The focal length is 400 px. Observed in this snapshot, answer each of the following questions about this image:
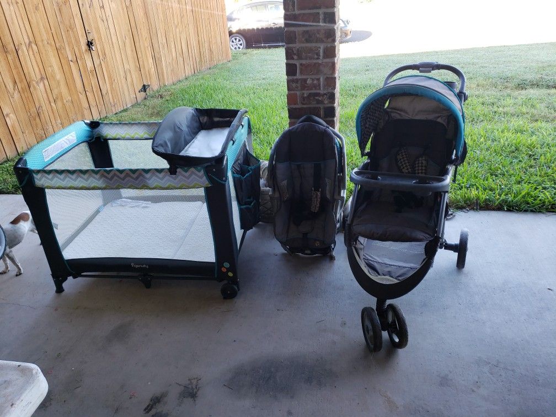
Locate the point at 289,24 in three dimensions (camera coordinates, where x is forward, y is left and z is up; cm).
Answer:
(243, -7, 113)

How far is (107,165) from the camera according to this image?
109 inches

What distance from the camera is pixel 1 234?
4.27 feet

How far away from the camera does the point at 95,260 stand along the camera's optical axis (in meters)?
2.23

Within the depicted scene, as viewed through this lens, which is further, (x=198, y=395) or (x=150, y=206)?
(x=150, y=206)

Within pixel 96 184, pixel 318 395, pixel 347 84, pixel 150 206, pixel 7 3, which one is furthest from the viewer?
pixel 347 84

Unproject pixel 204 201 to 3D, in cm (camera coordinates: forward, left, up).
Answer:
(210, 39, 4)

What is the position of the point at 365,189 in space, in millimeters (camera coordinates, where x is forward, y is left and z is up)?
(2043, -451, 98)

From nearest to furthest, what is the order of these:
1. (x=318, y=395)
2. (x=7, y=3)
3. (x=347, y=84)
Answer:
(x=318, y=395), (x=7, y=3), (x=347, y=84)

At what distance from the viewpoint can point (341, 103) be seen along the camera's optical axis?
4.70 m

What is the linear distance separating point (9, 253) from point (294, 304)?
1780mm

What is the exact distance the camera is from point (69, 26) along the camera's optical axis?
445cm

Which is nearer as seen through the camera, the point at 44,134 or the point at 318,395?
the point at 318,395

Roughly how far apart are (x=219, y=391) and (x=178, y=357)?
0.30 m

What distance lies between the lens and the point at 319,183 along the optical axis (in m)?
2.41

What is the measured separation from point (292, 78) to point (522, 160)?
216 cm

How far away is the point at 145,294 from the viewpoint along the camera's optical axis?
2.31m

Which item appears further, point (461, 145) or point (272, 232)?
point (272, 232)

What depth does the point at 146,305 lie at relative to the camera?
223 cm

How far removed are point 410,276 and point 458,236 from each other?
1.06 meters

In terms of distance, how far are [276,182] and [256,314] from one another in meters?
0.76

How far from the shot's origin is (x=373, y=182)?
68.6 inches

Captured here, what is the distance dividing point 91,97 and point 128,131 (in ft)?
8.70
